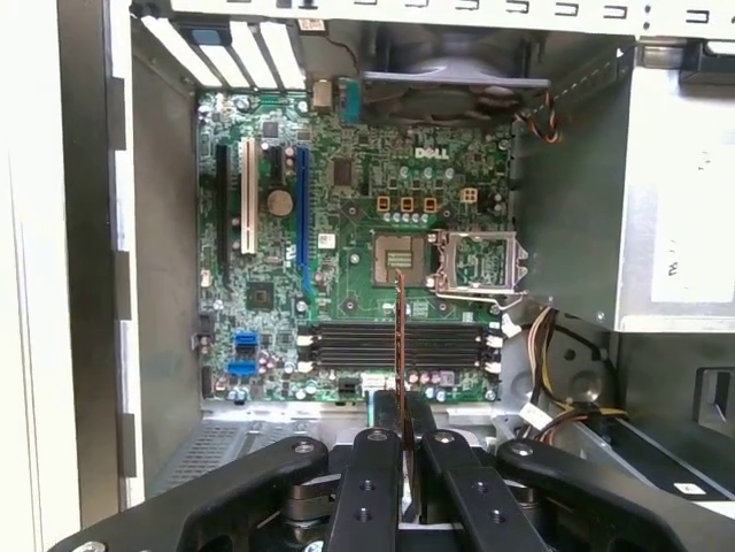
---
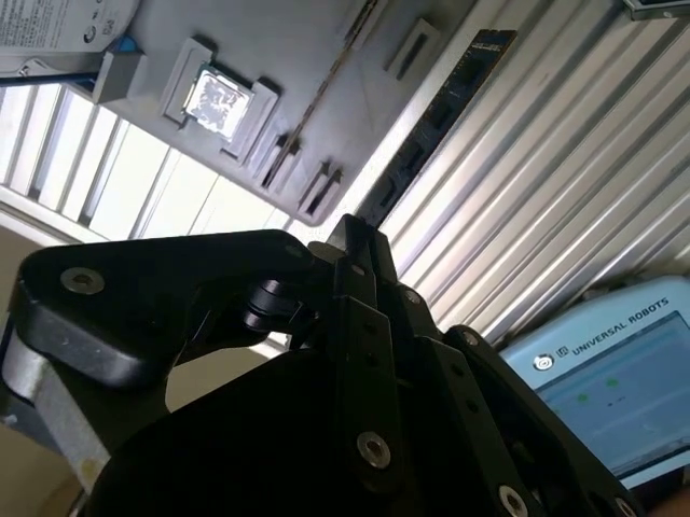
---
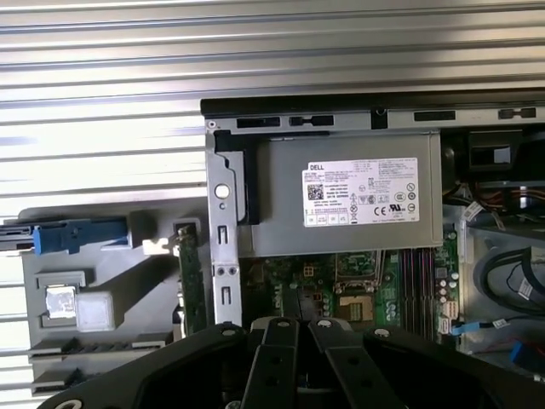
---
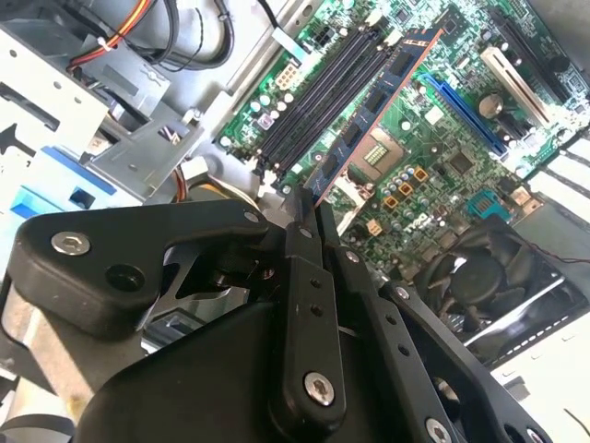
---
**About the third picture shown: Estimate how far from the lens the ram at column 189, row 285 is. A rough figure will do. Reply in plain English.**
The camera is 31 cm from the ram at column 189, row 285.

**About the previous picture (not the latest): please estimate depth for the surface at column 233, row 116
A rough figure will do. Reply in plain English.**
Around 21 cm.

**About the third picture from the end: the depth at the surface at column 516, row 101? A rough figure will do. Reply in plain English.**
I'd say 29 cm.

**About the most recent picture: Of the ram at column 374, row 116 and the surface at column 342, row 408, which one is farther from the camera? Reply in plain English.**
The ram at column 374, row 116 sits farther back.

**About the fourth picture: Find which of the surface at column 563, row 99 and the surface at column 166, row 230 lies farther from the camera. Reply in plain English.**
The farther one is the surface at column 563, row 99.

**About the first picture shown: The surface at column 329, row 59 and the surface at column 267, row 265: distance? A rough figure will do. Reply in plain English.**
Roughly 16 cm in a straight line.

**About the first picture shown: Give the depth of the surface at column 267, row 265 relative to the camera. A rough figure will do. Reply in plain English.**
I'd estimate 36 cm.

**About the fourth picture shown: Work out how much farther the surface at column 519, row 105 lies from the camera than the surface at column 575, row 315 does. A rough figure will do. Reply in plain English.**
By about 8 cm.

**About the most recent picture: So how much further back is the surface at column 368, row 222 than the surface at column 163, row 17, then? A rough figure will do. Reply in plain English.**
Looks like 8 cm.

